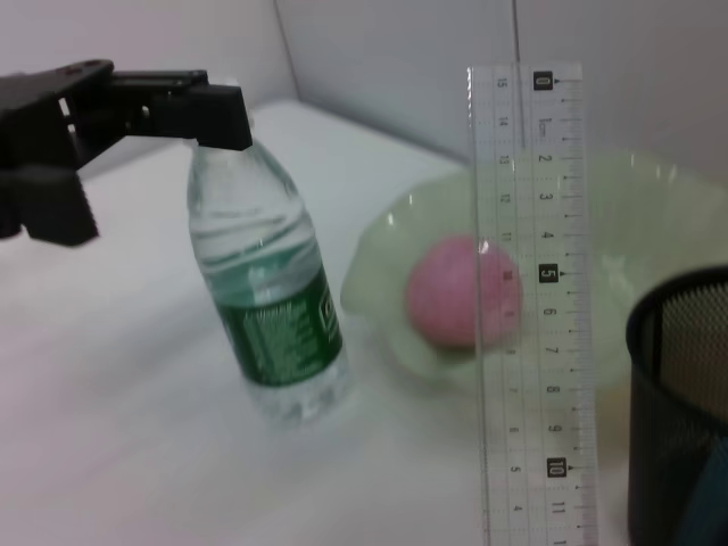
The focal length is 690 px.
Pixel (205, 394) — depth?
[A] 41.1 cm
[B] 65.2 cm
[A]
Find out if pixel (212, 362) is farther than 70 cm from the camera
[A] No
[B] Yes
[A]
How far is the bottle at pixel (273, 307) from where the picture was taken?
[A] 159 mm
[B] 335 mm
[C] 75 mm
[B]
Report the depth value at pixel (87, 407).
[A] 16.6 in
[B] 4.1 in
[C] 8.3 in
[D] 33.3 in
[A]
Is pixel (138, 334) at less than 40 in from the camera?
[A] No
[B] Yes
[B]
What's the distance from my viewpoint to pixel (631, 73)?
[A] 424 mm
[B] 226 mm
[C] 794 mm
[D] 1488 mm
[A]
